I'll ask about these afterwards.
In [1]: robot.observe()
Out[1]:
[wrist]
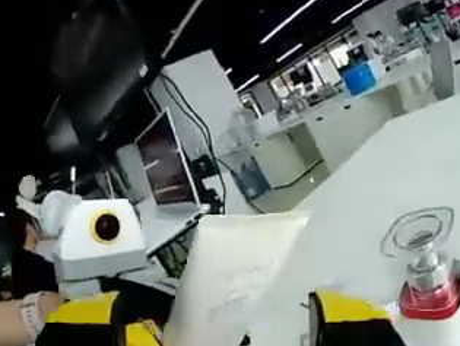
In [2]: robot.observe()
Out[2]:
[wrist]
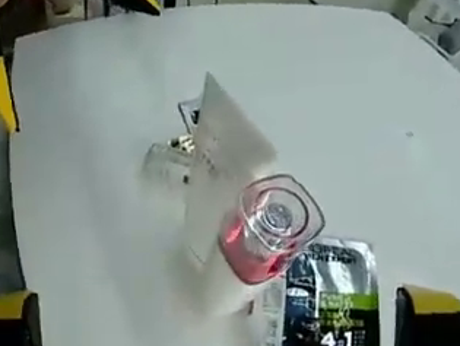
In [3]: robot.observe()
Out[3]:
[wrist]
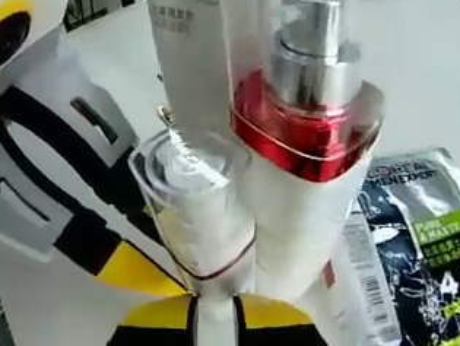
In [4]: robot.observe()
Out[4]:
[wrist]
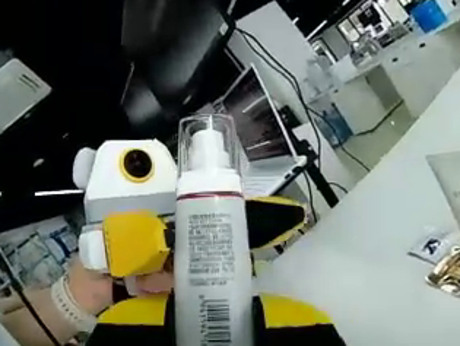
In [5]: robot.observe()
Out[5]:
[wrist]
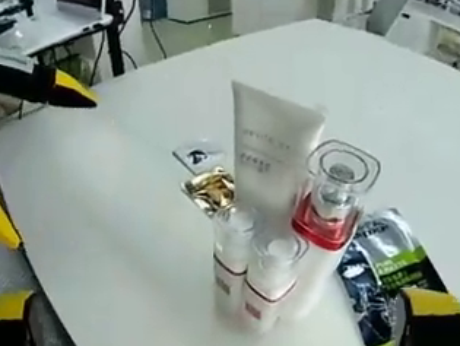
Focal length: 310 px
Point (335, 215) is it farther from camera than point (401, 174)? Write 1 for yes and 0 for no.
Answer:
0
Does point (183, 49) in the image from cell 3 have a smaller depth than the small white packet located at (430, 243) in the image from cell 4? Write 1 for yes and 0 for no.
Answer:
1
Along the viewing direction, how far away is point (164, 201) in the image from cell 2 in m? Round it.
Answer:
0.3 m
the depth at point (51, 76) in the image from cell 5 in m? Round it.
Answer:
0.2 m
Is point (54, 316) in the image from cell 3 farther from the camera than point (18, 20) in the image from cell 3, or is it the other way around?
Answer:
point (54, 316) in the image from cell 3
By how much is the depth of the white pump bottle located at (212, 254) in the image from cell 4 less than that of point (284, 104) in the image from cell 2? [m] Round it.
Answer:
0.3 m
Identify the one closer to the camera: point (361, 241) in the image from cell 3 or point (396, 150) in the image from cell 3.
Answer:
point (361, 241) in the image from cell 3
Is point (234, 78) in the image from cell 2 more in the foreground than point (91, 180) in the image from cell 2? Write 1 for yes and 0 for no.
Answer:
0
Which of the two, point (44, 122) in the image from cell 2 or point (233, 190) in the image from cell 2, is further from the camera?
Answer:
point (44, 122) in the image from cell 2
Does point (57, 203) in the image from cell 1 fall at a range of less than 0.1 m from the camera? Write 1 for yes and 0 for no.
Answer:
0
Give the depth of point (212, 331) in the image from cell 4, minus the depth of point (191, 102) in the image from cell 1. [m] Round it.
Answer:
-4.6 m
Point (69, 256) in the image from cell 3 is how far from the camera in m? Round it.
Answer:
0.1 m
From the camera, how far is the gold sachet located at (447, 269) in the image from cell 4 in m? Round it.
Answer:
0.3 m
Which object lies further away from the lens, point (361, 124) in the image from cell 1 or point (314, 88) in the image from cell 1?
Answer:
point (314, 88) in the image from cell 1
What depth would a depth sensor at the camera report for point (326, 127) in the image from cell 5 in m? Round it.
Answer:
0.5 m
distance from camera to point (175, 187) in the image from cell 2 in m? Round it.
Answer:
0.3 m
